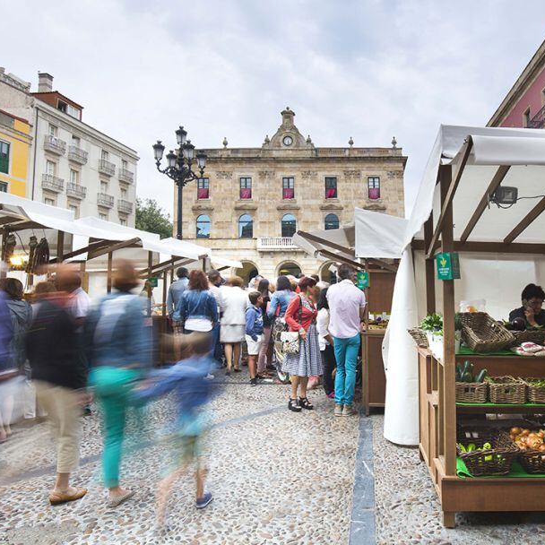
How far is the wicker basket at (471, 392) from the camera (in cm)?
299.8
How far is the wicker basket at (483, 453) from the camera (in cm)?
277.5
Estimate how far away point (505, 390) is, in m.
2.984
